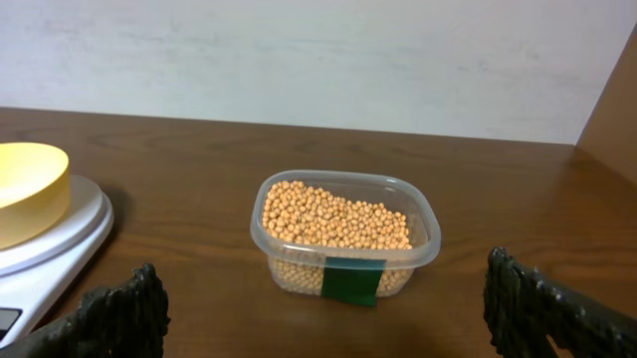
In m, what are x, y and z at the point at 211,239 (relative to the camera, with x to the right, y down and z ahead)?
(-0.111, 0.066, 0.343)

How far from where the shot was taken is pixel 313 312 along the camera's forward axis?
27.8cm

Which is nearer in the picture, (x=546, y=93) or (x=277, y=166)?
(x=277, y=166)

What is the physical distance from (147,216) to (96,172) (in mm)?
134

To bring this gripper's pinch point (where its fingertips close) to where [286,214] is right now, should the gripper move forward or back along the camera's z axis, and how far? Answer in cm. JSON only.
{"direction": "forward", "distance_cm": 18.9}

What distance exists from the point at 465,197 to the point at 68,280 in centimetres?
46.1

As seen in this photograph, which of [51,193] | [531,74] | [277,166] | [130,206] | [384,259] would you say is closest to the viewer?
[384,259]

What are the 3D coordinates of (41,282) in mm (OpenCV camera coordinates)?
(-217, 84, 253)

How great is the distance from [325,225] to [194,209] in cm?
18.1

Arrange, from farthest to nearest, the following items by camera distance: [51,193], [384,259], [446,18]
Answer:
[446,18] → [51,193] → [384,259]

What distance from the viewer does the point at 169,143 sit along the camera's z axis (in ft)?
1.695

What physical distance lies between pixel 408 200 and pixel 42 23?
2.041 ft

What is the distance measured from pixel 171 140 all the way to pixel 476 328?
48.9 cm

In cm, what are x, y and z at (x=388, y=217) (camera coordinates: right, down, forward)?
(7.1, 3.8, 31.2)

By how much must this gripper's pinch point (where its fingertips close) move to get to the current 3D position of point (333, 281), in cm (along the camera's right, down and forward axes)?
(1.5, 5.2, 17.4)

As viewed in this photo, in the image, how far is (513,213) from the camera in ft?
1.409

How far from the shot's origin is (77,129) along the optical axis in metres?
0.531

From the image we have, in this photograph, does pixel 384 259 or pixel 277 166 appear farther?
pixel 277 166

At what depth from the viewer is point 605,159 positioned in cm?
58.1

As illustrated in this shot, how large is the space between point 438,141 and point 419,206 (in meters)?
0.346

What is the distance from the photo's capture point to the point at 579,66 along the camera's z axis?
0.560 meters

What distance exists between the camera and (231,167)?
0.470 m

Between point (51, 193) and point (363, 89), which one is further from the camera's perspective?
point (363, 89)

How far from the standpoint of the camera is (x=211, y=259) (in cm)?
32.0

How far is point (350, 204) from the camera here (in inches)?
12.63

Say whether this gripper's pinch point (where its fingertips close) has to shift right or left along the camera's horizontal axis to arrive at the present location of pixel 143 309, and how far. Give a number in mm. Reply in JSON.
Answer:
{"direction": "left", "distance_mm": 45}

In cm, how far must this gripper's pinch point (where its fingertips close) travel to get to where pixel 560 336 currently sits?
5.9
